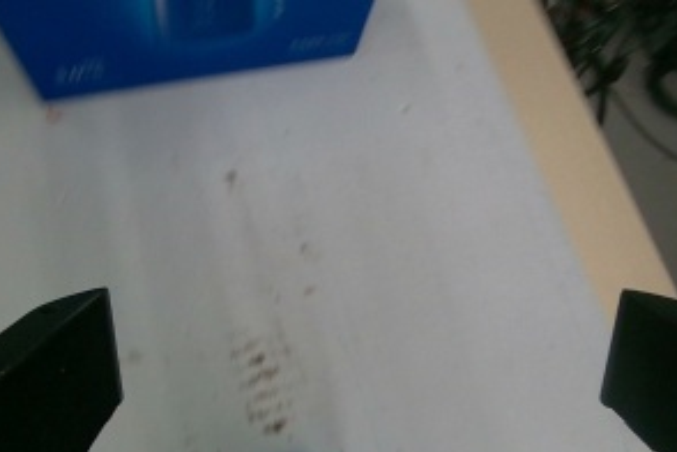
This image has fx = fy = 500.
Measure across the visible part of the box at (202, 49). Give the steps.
Actual span ≈ 24.2 cm
Edge pixels: (12, 49), (353, 49)
Apparent span = 353 - 12 = 341 px
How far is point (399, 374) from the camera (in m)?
0.350
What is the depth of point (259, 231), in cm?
36.2
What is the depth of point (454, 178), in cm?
39.8
